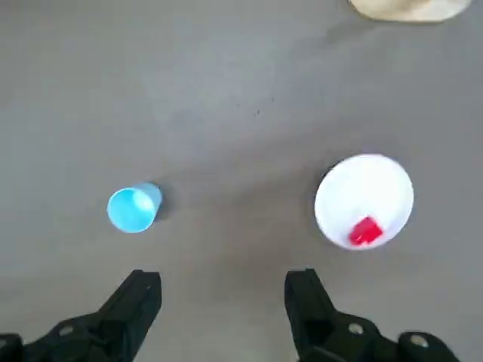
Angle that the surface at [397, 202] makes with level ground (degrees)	5
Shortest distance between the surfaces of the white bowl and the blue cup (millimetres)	278
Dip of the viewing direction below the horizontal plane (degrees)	77
